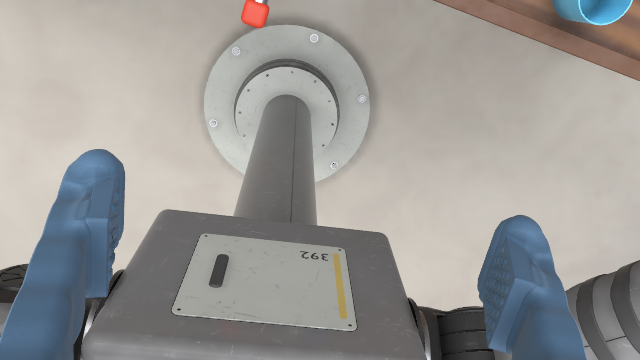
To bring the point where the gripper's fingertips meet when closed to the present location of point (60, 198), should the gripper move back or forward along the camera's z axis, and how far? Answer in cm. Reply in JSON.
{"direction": "back", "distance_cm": 3.5}

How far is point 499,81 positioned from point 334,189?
2.180 ft

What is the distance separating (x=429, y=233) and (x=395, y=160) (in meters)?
0.325

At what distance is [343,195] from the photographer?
5.948ft

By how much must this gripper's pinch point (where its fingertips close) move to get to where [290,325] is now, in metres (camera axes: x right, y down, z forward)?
(-0.025, 0.124, 0.308)

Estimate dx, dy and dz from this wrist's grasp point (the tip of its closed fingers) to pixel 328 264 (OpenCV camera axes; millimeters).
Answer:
(13, 85, 419)

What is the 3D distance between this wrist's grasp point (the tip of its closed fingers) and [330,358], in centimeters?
31.3

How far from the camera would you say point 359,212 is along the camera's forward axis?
6.039 feet

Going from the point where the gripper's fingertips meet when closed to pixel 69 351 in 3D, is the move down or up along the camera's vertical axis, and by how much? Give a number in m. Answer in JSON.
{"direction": "down", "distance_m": 0.020}

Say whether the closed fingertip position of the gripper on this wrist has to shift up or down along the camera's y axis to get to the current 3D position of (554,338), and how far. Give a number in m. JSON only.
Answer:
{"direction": "down", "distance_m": 0.023}

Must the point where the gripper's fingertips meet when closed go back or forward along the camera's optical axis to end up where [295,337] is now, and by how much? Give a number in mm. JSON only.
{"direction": "forward", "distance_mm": 294}

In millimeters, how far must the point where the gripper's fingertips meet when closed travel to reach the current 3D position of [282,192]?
672

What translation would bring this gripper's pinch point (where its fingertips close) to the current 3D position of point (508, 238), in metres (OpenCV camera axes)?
(0.064, 0.004, -0.013)

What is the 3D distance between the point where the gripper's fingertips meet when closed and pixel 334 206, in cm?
165.5

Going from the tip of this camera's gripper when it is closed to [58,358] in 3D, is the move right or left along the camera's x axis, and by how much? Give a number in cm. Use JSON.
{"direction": "left", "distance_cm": 4.6}

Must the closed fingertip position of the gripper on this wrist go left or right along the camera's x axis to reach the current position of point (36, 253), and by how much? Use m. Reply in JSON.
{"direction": "left", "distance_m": 0.061}

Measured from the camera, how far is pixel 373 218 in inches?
72.90

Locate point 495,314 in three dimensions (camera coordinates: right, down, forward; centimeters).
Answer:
(5.1, 3.9, 14.8)

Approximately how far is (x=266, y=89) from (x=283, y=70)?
0.077 meters

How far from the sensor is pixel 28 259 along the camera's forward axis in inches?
73.61
